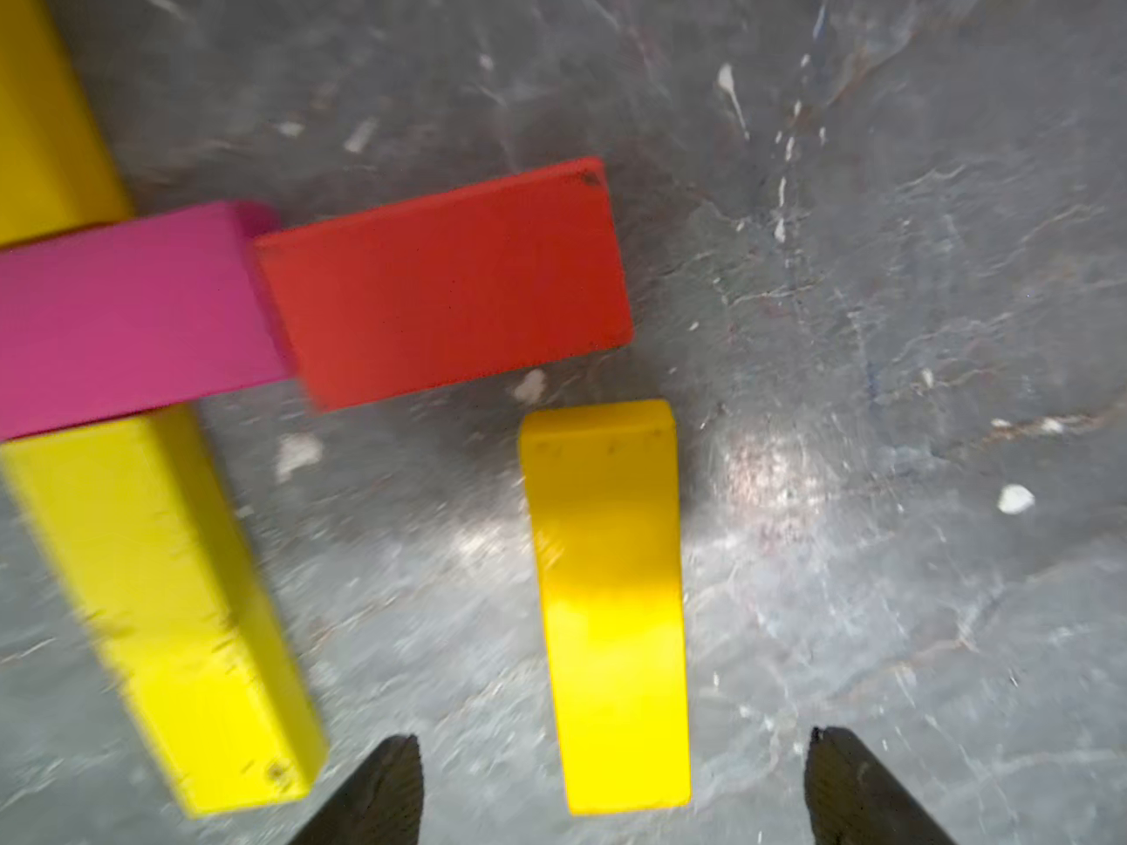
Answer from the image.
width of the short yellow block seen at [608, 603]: 3 centimetres
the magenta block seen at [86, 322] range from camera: 10 centimetres
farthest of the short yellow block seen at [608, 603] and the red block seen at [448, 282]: the short yellow block
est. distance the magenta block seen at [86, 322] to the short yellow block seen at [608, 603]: 10 centimetres
